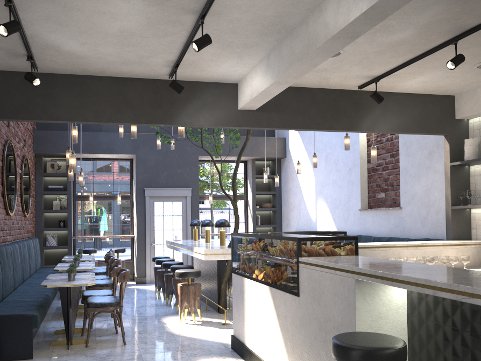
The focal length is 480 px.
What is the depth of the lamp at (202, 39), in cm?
361.6
